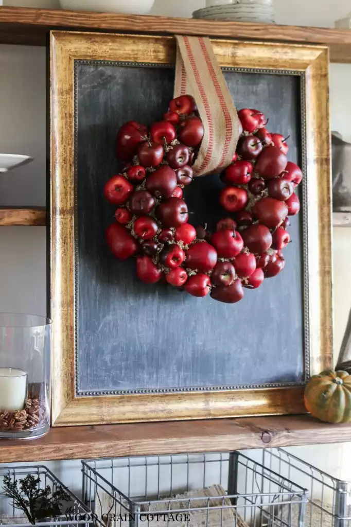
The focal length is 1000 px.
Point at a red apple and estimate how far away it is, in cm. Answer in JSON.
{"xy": [129, 139], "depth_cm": 190.3}
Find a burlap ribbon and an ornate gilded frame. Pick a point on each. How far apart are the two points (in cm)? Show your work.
Burlap ribbon: pixel (208, 103), depth ≈ 193.2 cm
Ornate gilded frame: pixel (66, 228), depth ≈ 193.3 cm
Offset in the image plane ≈ 36.7 cm
Depth offset = 193.3 - 193.2 = 0.1 cm
Distance = √(offset in the image plane² + depth offset²) = √(36.7² + 0.1²) = 36.7 cm
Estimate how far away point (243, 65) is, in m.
2.032
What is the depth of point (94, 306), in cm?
195.5
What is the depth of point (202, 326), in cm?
200.9
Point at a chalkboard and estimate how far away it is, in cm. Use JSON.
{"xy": [164, 313], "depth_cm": 199.2}
